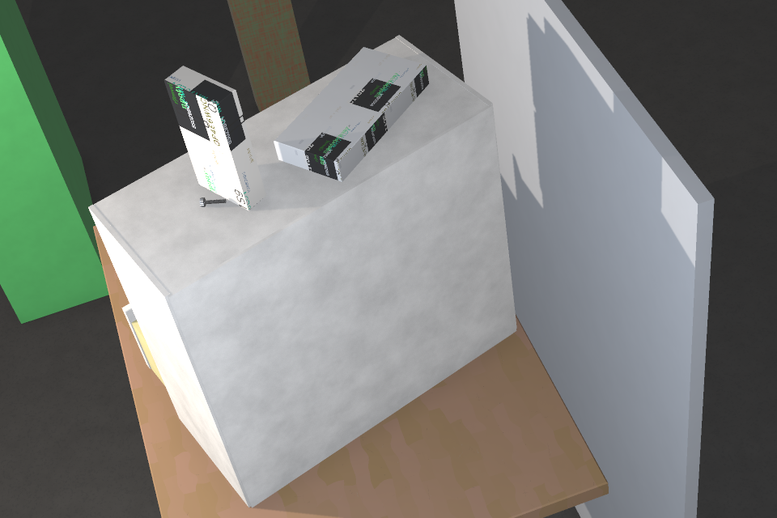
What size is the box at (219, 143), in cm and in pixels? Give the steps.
True size ~ 17.9 cm
Edge pixels: (195, 71), (240, 205)
Apparent size = sqrt((240 - 195)**2 + (205 - 71)**2) = 141 px
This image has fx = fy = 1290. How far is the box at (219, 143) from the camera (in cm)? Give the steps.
Depth = focal length * true size / apparent size = 1290 * 17.9 / 141 = 163.8 cm
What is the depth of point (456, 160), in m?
1.682
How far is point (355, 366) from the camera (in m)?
1.796
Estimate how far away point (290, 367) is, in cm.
171.2
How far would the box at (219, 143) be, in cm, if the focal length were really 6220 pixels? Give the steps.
Depth = focal length * true size / apparent size = 6220 * 17.9 / 141 = 789.6 cm
